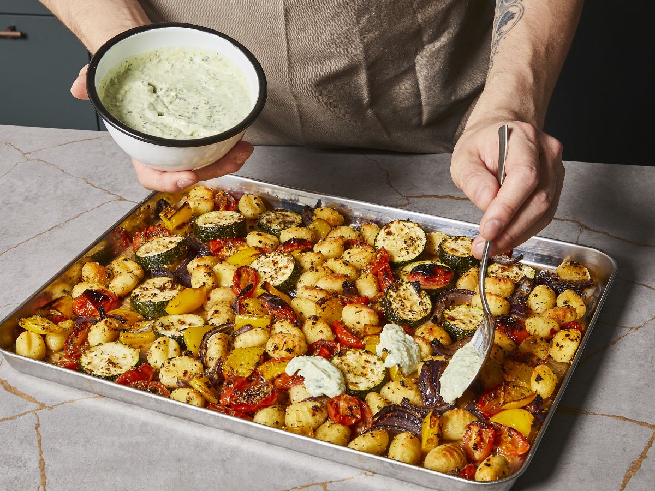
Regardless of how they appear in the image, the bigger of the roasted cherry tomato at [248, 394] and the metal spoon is the metal spoon.
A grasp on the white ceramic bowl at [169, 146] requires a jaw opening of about 0.12 metres.
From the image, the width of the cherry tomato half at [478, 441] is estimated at 0.03 metres.
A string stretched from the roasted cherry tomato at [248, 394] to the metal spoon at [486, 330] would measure 0.18 metres.
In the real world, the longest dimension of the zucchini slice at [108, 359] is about 0.05 metres.
